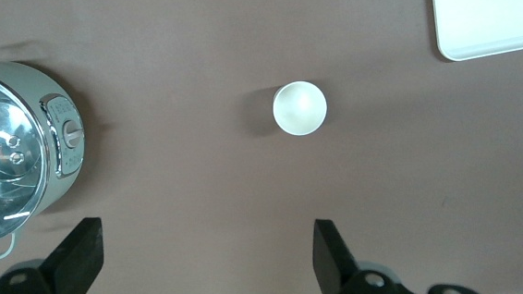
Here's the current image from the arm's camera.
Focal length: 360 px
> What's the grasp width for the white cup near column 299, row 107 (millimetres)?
76 millimetres
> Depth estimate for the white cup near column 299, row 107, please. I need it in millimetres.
522 millimetres
